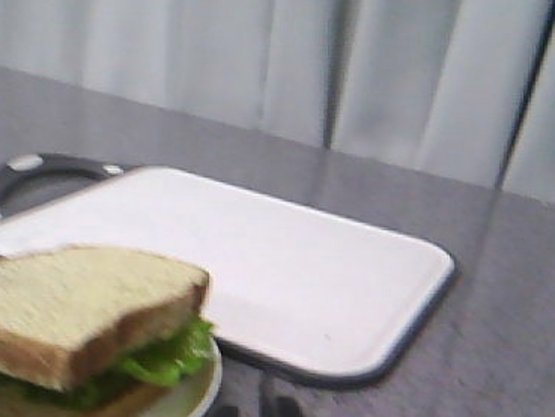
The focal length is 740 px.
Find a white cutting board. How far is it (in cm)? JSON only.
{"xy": [318, 292], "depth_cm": 50.6}
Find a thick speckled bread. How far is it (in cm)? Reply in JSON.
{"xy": [47, 318], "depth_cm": 31.6}
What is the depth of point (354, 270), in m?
0.547
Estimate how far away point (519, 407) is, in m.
0.423
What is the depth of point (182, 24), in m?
0.884
